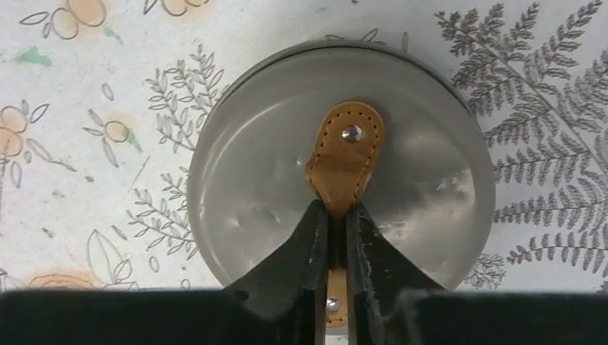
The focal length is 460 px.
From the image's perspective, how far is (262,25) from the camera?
15.3 centimetres

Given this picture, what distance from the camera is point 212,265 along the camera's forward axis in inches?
6.50

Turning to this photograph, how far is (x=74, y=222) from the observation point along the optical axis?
188mm

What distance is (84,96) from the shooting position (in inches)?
6.57

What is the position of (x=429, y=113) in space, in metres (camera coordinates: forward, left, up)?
(0.139, -0.039, 0.018)

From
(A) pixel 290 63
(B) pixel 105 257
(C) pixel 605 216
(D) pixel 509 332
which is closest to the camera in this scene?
(D) pixel 509 332

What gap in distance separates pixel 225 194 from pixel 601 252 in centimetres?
15.2

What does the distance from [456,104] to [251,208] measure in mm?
75

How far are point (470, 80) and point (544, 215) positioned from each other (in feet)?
0.212

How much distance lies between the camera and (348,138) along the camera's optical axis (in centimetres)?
13.8

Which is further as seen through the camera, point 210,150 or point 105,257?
point 105,257

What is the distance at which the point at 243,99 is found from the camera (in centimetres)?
14.6

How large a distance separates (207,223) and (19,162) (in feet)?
0.261

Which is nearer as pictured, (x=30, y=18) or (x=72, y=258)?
(x=30, y=18)

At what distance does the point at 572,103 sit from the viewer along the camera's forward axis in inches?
6.16

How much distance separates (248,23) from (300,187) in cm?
5.7

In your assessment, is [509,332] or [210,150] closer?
[509,332]

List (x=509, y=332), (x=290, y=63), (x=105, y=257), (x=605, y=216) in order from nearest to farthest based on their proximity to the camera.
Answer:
1. (x=509, y=332)
2. (x=290, y=63)
3. (x=605, y=216)
4. (x=105, y=257)

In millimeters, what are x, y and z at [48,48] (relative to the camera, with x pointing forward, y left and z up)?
(161, 86, 42)

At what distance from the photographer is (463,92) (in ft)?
0.516

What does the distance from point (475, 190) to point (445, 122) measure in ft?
0.084

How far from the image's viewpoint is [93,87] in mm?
165

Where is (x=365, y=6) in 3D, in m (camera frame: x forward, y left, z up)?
(0.148, -0.020, 0.054)
